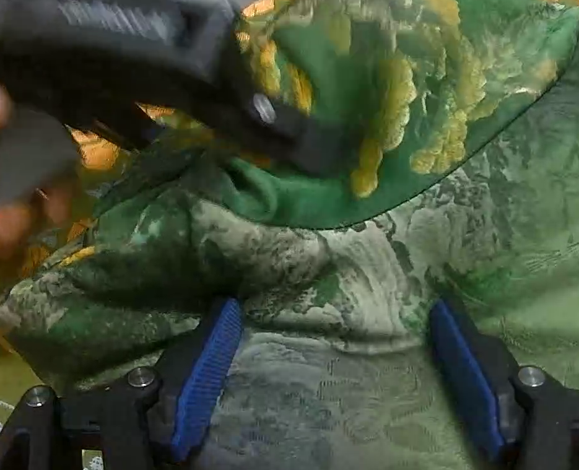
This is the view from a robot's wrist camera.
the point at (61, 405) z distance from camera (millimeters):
75
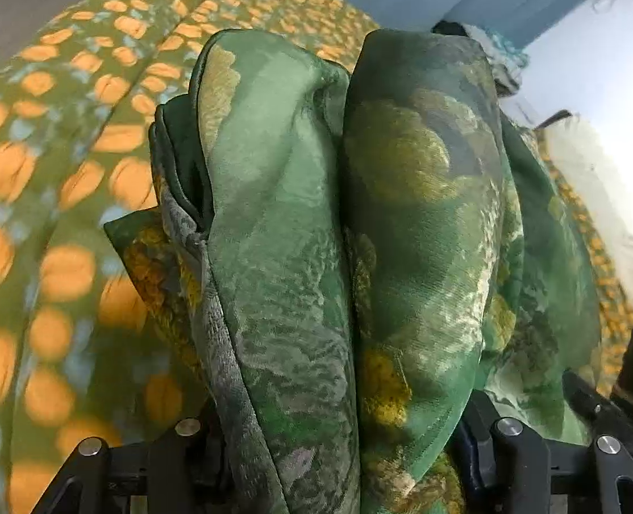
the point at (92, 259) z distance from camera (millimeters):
176
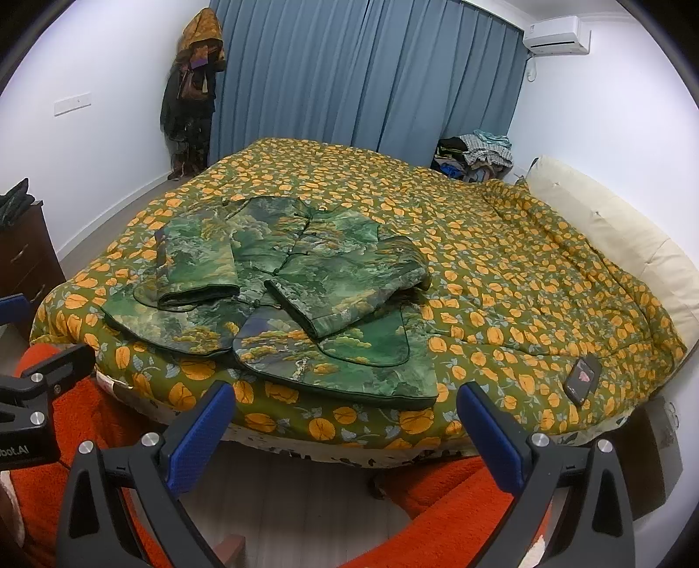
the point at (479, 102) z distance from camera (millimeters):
1801
